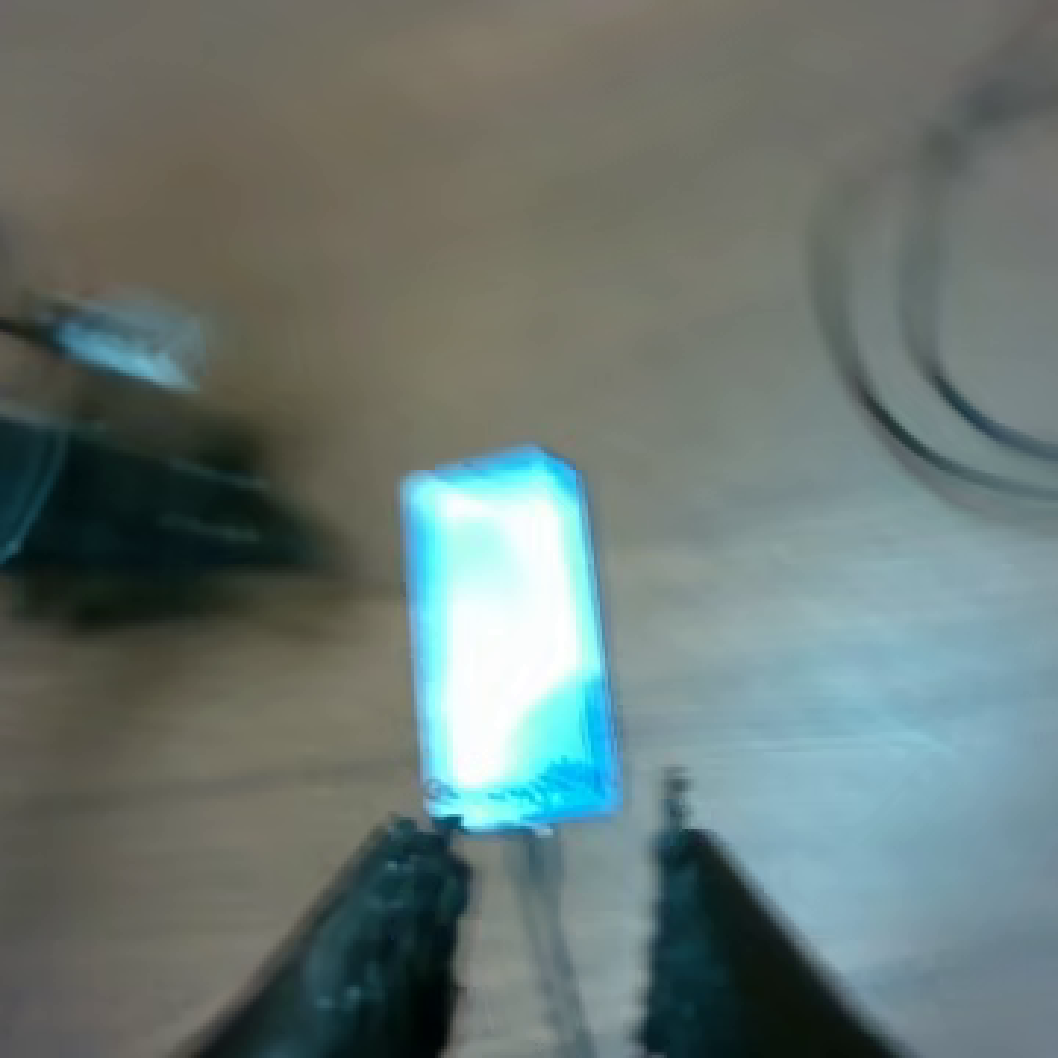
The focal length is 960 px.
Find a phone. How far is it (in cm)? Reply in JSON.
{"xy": [521, 762], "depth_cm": 39.9}
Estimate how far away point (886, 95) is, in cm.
45.5
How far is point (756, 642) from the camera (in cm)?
39.1
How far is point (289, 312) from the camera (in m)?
0.53
